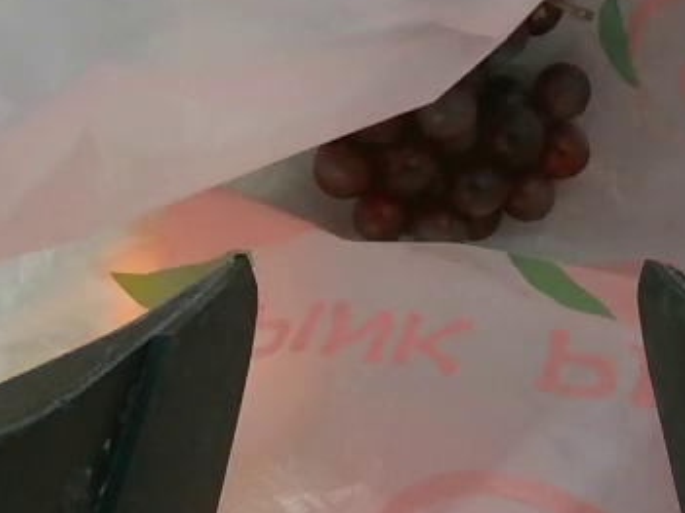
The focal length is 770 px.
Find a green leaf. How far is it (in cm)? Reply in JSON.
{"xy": [613, 41], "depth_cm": 27.7}
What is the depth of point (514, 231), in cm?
29.2
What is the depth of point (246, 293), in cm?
14.3
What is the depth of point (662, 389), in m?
0.135
